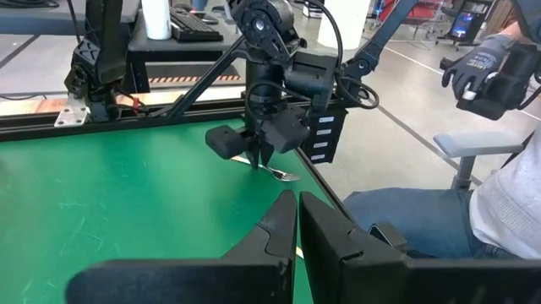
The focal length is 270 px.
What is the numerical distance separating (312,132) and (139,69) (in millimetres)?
616

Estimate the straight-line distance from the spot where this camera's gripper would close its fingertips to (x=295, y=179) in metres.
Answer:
0.385

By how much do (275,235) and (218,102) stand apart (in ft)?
2.047

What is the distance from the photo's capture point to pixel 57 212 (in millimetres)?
388

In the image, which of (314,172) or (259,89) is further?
(314,172)

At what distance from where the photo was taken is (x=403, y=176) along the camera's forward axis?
1.865m

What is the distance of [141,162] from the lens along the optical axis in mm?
490

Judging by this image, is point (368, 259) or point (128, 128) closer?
point (368, 259)

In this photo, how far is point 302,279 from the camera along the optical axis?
34.3 centimetres

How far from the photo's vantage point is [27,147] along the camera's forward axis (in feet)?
1.614

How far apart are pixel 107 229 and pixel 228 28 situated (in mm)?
900

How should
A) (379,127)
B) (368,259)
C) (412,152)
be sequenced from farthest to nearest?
(379,127)
(412,152)
(368,259)

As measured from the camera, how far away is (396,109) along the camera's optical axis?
2.705 metres

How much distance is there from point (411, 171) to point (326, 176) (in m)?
0.641

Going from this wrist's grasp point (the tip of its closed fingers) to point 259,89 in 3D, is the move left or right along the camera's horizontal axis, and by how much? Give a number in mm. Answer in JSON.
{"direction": "left", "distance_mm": 30}

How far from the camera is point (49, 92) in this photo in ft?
7.672

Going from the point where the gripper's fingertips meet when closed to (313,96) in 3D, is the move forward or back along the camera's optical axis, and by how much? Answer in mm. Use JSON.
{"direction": "forward", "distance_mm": 262}

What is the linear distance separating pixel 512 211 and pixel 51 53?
13.150ft

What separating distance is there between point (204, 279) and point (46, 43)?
4346 mm

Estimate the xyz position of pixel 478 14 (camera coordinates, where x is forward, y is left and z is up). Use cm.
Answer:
(448.8, -341.2, 232.0)

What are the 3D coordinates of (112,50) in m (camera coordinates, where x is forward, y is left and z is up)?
(0.493, 0.292, 0.190)

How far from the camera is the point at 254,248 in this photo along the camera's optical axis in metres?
0.062

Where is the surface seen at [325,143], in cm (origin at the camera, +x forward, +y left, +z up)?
(78.7, -14.9, 3.3)

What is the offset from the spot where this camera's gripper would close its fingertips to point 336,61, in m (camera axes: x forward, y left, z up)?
(0.250, -0.073, 0.142)

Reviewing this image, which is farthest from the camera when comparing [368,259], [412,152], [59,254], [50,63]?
[50,63]

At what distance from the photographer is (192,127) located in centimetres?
59.9

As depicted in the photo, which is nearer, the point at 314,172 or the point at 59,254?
the point at 59,254
